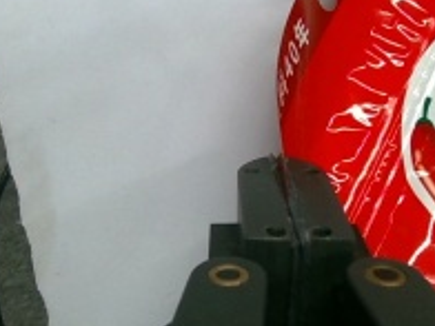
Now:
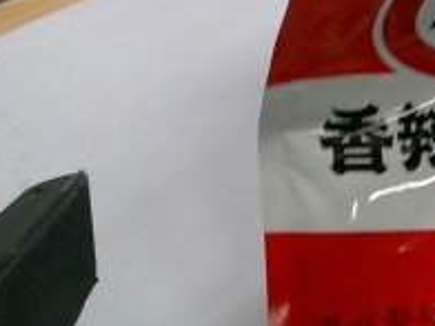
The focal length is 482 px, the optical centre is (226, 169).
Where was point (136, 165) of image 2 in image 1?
out of view
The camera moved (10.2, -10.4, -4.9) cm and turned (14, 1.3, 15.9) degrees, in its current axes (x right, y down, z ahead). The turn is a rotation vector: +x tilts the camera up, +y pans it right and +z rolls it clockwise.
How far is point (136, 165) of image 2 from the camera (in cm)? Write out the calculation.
In image 1: out of view, so can't triangulate
Depth ≈ 27.6 cm
